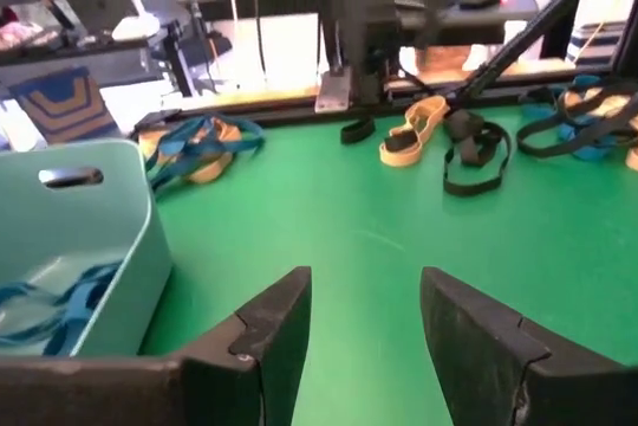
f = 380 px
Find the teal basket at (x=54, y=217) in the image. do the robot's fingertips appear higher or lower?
lower

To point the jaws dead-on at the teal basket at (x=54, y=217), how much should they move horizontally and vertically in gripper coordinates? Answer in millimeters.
275 mm to the left, 68 mm down

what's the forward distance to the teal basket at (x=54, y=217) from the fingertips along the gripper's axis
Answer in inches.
9 in

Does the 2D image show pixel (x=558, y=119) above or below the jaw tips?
above

